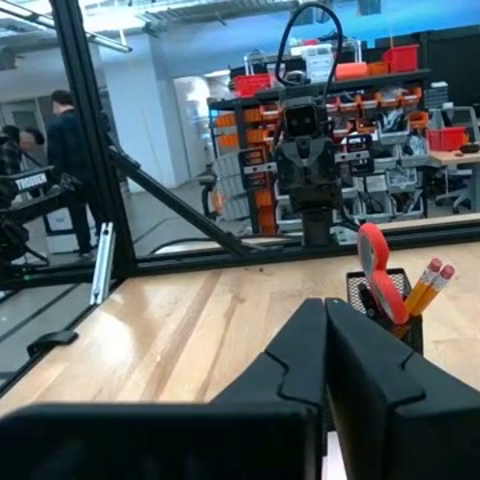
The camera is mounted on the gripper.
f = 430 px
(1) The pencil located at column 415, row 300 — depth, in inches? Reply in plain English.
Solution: 11.2 in or so.
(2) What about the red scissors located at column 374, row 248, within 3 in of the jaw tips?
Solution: No
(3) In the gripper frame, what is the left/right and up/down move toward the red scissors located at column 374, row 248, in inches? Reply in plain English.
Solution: Shift 2.0 in right and 2.0 in down.
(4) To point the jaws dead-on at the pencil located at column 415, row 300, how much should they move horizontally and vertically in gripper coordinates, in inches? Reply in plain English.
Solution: Shift 3.1 in right and 3.2 in down.
